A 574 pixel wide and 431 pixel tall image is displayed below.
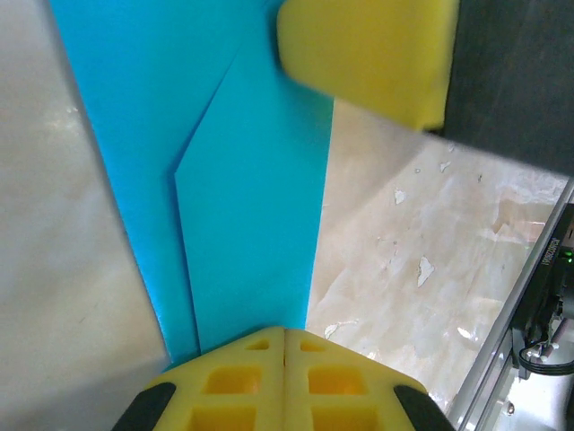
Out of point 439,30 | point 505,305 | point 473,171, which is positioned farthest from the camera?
point 505,305

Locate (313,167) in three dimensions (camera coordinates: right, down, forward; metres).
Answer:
(0.009, -0.013, 0.093)

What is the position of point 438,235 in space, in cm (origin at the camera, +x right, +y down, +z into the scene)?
(7.2, 0.8, 16.1)

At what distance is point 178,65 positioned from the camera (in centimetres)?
6.5

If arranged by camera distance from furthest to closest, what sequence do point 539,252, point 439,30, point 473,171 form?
point 539,252 → point 473,171 → point 439,30

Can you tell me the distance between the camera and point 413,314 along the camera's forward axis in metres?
0.153

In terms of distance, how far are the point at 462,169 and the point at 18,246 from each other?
0.575ft

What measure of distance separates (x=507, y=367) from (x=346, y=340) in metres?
0.238

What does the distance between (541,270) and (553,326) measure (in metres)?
0.063

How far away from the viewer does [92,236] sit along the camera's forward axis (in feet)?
0.204

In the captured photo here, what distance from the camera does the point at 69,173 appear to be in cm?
5.8

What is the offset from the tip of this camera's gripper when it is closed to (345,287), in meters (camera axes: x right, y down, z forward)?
(0.020, -0.011, 0.023)

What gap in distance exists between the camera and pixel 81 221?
61mm

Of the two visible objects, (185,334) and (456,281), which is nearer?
(185,334)

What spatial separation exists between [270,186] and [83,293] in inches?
1.74

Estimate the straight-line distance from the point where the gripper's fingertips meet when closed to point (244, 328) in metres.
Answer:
0.015

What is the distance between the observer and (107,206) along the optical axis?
0.063 metres

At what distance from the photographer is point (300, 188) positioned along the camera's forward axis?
9.1 centimetres

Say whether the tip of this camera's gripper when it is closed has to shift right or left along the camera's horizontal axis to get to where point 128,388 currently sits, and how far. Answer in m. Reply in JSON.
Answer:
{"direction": "left", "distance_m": 0.031}

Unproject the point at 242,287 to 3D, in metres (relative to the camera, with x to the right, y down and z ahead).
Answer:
(-0.009, 0.016, 0.083)

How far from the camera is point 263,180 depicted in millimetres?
82

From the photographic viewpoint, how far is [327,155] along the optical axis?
0.098 meters

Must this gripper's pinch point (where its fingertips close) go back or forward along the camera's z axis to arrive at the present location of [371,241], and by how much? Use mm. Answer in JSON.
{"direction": "forward", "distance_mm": 29}

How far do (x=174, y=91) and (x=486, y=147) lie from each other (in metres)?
0.059

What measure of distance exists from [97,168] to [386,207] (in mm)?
96

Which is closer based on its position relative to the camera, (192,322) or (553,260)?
(192,322)

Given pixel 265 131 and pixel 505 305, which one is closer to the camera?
pixel 265 131
